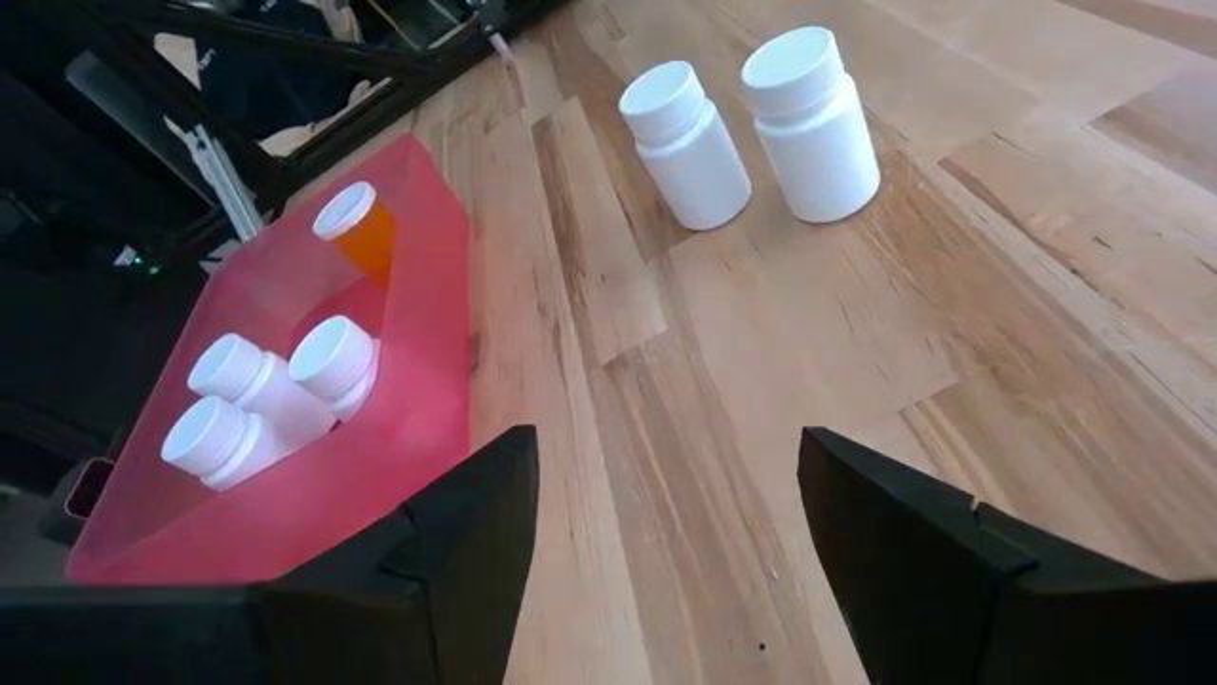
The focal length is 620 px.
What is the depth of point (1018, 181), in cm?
23.1
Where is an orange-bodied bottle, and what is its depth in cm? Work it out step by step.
Position in the image: (356, 221)
Endpoints: (348, 255), (384, 208)
Size in pixels = √((384 − 348)² + (255 − 208)²) = 59 px
Actual size ≈ 3.7 cm
Depth = focal length × actual size ÷ size in pixels = 620 × 3.7 ÷ 59 = 38.9 cm
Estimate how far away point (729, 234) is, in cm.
29.4
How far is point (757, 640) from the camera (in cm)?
18.1
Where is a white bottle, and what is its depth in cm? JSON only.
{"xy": [801, 88], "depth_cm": 22.1}
